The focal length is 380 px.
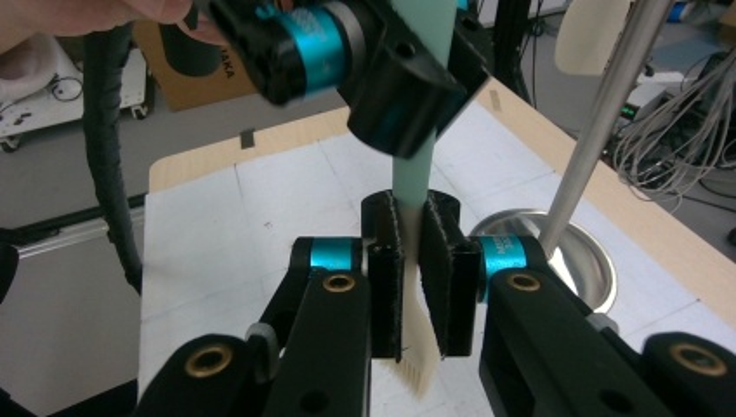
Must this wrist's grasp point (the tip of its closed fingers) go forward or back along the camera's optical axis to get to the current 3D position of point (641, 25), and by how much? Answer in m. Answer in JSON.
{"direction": "forward", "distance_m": 0.100}

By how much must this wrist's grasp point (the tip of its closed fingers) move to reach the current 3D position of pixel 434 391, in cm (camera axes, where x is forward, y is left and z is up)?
(19.9, -4.6, -14.6)

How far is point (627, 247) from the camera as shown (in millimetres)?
395

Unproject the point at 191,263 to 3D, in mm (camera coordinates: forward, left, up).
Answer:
(417, 196, -62)

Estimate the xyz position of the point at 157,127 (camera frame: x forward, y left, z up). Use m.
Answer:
(1.715, 0.965, 0.366)

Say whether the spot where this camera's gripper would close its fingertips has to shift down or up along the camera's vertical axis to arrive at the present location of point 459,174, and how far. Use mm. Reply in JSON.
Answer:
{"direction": "up", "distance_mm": 49}

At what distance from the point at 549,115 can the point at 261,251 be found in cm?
158.5

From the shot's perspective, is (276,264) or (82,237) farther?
(82,237)

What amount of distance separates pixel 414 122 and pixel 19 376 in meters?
1.336

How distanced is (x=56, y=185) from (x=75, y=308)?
2.169 feet

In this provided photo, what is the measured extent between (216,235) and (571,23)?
1.331 feet

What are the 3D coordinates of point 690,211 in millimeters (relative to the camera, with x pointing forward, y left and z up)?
(1216, -1045, -11)

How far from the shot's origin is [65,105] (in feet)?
5.769

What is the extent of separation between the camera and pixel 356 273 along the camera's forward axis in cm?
7.0

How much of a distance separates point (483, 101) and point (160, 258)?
515 mm

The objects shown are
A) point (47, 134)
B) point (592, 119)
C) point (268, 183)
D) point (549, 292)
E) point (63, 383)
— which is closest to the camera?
point (549, 292)

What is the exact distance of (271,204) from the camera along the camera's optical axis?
1.546 ft

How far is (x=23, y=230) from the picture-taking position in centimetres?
128.2

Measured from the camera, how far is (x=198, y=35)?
0.145 meters

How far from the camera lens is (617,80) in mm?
236

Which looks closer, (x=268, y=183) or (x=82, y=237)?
(x=268, y=183)

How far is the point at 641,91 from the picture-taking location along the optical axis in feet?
4.733

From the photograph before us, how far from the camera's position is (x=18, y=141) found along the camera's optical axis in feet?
5.546

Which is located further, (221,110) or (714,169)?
(221,110)

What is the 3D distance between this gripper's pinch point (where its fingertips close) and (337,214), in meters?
0.342

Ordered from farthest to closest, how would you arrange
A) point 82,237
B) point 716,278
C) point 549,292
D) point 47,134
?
point 47,134, point 82,237, point 716,278, point 549,292

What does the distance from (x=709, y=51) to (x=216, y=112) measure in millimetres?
2402
